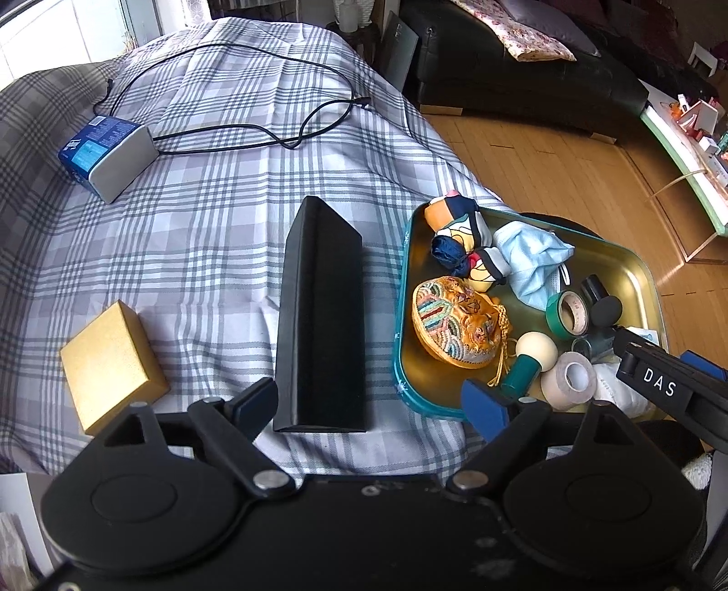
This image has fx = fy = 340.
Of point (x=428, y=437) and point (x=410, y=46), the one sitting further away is point (x=410, y=46).
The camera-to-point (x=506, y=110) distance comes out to 101 cm.
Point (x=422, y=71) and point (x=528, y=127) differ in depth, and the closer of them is point (x=422, y=71).
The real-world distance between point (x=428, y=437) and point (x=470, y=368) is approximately 6 cm.
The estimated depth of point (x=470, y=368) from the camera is 24 cm.
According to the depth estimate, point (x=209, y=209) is 32 cm from the camera.
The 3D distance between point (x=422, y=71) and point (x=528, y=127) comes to 48 cm.
